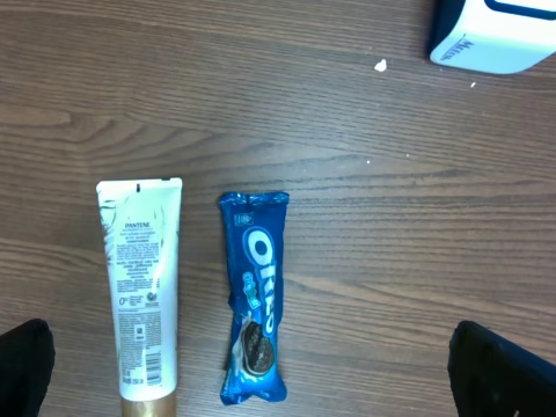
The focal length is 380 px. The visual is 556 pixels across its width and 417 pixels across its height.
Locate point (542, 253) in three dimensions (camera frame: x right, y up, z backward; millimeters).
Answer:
(256, -43, -384)

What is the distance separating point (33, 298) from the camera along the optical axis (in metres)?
0.335

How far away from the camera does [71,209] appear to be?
0.334m

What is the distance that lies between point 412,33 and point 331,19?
7.7 centimetres

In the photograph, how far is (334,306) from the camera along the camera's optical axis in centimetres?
36.5

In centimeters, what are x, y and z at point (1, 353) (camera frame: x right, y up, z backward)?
(-5.7, -3.0, -7.2)

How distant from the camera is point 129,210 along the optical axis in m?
0.325

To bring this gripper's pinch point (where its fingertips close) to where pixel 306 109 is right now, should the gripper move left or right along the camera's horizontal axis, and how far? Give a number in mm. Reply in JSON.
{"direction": "right", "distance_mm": 34}

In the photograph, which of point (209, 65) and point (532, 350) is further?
point (532, 350)

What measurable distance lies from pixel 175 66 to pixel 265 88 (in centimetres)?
8.5

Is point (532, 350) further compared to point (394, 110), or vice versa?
point (532, 350)

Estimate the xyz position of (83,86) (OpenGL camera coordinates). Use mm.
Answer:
(-178, 112, -330)

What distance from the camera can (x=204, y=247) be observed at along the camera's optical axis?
0.349 metres

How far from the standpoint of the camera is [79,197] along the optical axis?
13.17 inches

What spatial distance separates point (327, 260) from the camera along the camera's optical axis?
14.25 inches

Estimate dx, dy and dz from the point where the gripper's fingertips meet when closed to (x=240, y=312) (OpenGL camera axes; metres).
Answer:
(-0.025, -0.057, -0.233)

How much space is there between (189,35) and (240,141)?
0.108 m

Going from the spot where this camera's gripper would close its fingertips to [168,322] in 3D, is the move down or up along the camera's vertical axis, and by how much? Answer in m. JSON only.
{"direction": "down", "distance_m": 0.065}

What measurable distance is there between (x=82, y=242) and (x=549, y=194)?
0.448m

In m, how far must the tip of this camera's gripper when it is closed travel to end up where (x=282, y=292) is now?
0.246

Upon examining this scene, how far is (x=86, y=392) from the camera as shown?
345 millimetres

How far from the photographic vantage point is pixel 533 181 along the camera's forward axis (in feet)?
1.245

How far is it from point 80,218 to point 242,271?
0.160 m

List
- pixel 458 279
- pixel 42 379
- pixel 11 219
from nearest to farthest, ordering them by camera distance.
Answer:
pixel 42 379 → pixel 11 219 → pixel 458 279

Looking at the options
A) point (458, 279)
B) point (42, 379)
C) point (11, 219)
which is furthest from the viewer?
point (458, 279)

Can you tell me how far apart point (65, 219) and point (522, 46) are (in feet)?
1.365

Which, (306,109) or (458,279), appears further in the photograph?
(458,279)
